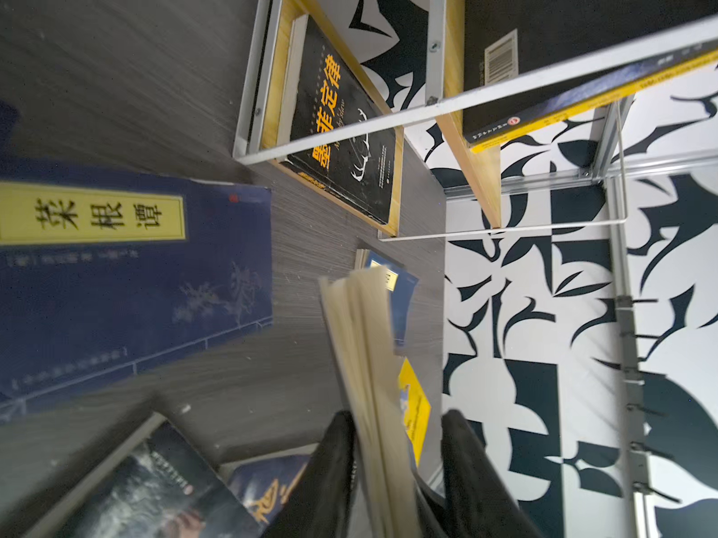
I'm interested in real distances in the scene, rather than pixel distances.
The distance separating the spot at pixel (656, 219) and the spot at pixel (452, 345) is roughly 24 inches.
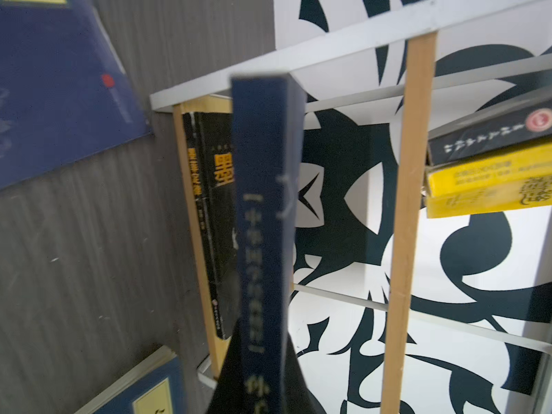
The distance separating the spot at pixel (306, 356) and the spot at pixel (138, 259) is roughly 20 inches.
